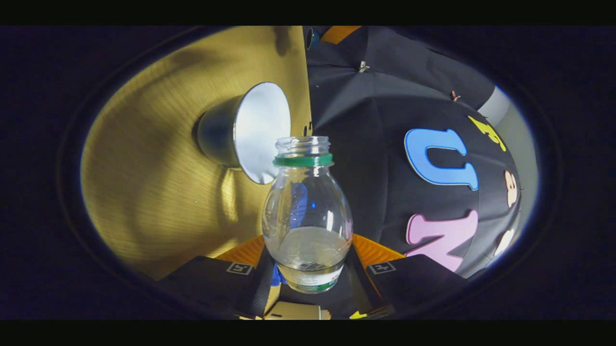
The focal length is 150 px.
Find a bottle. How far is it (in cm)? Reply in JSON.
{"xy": [306, 210], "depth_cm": 8.5}
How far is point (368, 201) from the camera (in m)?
0.43
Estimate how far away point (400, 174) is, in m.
0.42
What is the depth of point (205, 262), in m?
0.06
